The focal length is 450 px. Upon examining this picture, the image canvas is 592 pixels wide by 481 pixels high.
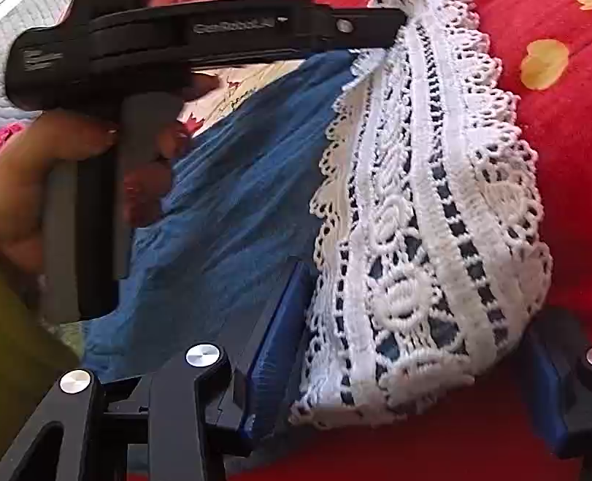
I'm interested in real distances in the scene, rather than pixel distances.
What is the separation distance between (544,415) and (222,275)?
0.138 m

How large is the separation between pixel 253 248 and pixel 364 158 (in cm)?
6.2

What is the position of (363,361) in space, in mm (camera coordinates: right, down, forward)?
(13, 26, 92)

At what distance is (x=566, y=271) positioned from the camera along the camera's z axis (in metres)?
0.090

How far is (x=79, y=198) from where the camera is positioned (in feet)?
0.605

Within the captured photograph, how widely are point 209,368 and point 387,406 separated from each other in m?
0.037

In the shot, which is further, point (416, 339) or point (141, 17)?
point (141, 17)

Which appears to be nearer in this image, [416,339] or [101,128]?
[416,339]

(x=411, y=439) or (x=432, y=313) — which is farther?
(x=411, y=439)

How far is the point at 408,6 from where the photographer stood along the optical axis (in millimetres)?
166

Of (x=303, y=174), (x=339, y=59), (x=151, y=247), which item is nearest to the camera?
(x=303, y=174)

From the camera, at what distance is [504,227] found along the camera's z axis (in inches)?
3.19

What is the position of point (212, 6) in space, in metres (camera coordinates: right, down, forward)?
(-0.033, -0.079, 0.140)

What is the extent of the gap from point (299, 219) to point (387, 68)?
6.4 cm

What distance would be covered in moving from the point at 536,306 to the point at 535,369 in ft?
0.043

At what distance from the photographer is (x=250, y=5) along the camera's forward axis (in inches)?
5.59

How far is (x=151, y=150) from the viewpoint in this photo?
0.182 m

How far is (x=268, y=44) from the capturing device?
0.147 metres

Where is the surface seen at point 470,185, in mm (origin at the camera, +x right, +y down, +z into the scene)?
(37, -11, 89)

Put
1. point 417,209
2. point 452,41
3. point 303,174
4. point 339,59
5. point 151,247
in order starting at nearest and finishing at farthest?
point 417,209 → point 452,41 → point 303,174 → point 339,59 → point 151,247

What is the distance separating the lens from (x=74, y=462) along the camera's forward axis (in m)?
0.058

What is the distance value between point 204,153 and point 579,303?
0.228 m

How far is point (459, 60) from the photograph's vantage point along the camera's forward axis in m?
0.119
